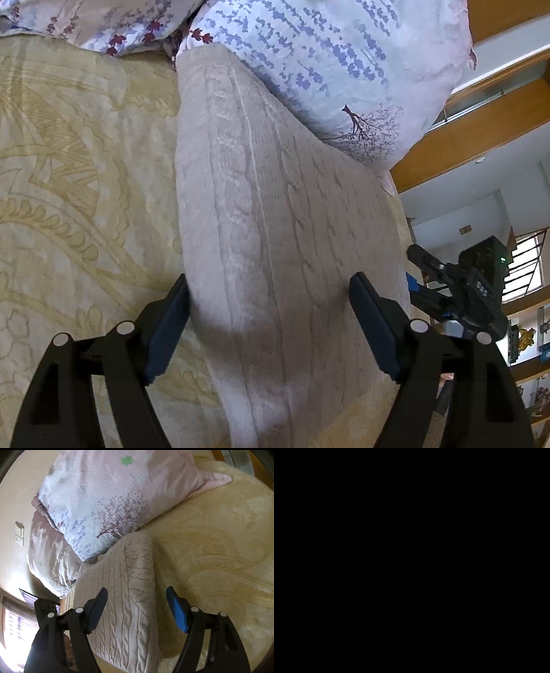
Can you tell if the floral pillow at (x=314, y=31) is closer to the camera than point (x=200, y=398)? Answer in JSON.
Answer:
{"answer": false}
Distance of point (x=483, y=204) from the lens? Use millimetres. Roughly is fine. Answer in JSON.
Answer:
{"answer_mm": 3295}
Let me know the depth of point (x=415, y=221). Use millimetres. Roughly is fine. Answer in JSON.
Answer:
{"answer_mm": 3869}
